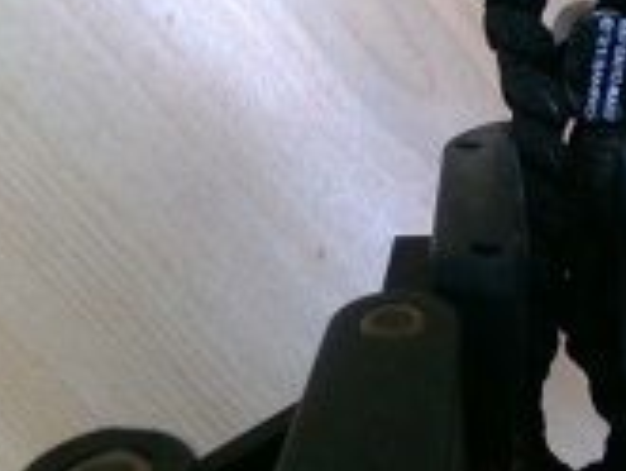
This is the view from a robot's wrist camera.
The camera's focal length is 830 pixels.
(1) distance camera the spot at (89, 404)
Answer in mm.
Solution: It's 200 mm away.
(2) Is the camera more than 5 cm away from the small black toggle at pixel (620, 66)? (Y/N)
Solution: Y
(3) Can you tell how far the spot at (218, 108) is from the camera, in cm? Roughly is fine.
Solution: 17 cm or so.
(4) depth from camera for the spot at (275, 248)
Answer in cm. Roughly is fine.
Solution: It's roughly 18 cm from the lens.
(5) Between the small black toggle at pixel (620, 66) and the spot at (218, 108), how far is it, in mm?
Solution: I get 102 mm.
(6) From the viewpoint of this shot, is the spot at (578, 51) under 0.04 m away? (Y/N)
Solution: N
